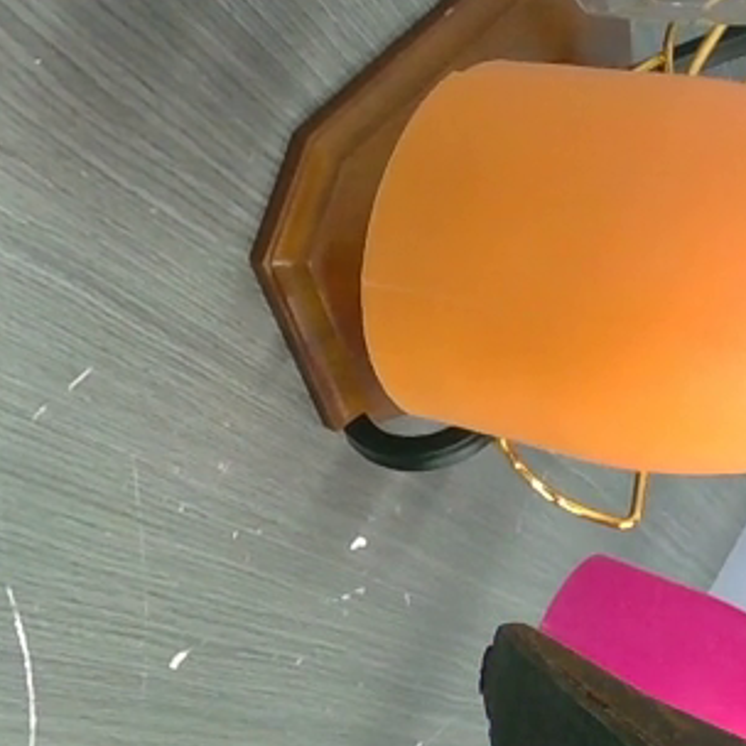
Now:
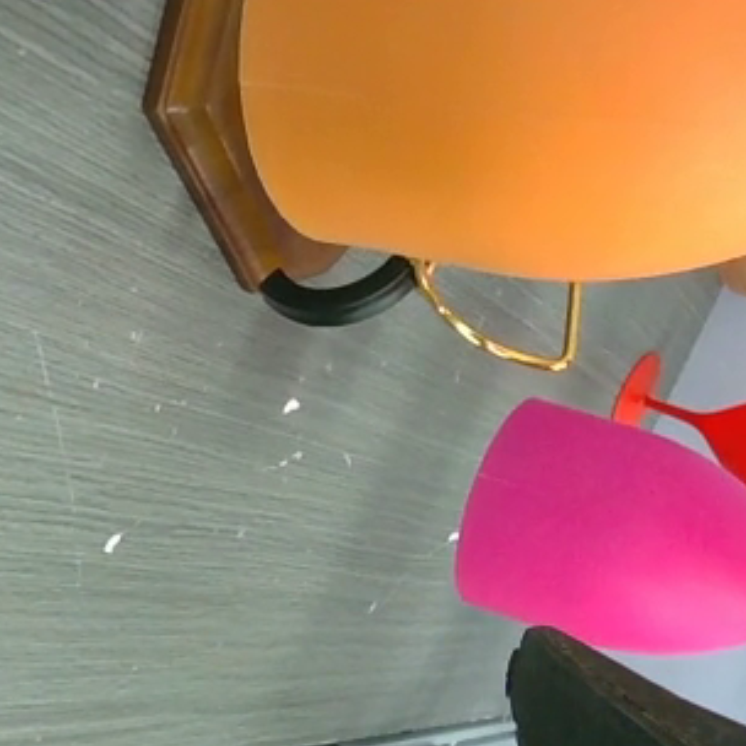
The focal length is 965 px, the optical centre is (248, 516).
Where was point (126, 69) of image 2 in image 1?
[242, 230]
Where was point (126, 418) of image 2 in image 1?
[205, 542]
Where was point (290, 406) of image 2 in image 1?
[358, 543]
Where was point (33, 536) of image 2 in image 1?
[106, 645]
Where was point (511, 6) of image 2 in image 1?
[612, 230]
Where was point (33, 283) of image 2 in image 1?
[136, 412]
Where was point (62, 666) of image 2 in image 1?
out of view
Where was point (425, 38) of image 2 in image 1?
[534, 248]
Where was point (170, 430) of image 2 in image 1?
[244, 557]
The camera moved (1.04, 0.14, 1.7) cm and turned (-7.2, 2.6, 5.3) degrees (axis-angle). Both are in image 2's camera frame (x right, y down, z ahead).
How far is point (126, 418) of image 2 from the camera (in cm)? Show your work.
Match in image 1: (205, 542)
Lens distortion: small
Corrected for the turn = (205, 542) rotated by (7.2, -2.6, -5.3) degrees = (158, 426)
Shift in x = 158 - 126 = 32 px
Pixels from centre = 158 - 248 = -90 px
Depth = (focal length × move right - pixels from centre × move ahead) / shift = (965 × 1.04 - (-90) × 1.7) / 32 = (1003.6 - (-153)) / 32 = 1156.6 / 32 = 36.1 cm
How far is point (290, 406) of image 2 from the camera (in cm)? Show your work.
Match in image 1: (358, 543)
Lens distortion: small
Corrected for the turn = (358, 543) rotated by (7.2, -2.6, -5.3) degrees = (311, 413)
Shift in x = 311 - 290 = 21 px
Pixels from centre = 311 - 248 = 63 px
Depth = (focal length × move right - pixels from centre × move ahead) / shift = (965 × 1.04 - 63 × 1.7) / 21 = (1003.6 - 107.1) / 21 = 896.5 / 21 = 42.7 cm
